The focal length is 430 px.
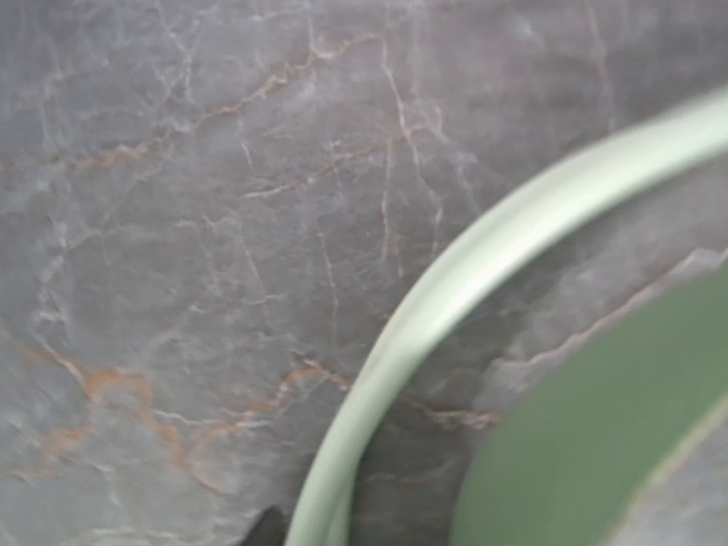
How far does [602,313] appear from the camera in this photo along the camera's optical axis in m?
0.093

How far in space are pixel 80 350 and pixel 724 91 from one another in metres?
0.157

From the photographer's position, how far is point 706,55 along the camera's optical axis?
0.301 ft

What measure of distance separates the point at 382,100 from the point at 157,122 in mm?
54

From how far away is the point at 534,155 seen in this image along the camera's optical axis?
0.313 ft

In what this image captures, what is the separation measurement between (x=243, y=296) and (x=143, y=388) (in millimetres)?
32

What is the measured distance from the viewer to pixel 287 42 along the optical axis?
0.103 m

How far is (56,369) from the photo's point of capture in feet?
0.352

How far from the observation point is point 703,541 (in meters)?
0.090

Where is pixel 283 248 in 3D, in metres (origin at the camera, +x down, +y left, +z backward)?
(-0.005, 0.019, -0.102)

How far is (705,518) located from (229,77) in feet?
0.465

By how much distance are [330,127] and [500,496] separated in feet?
0.269

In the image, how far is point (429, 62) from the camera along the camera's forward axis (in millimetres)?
99

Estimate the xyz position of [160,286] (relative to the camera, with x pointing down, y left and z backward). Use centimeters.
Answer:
(0.3, 4.8, -10.5)

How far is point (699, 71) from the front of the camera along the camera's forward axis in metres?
0.092

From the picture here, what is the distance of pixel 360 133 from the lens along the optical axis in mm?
100

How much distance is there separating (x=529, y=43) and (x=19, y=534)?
0.161 metres

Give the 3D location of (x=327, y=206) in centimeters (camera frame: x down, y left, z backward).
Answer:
(-1.4, 0.8, -10.1)
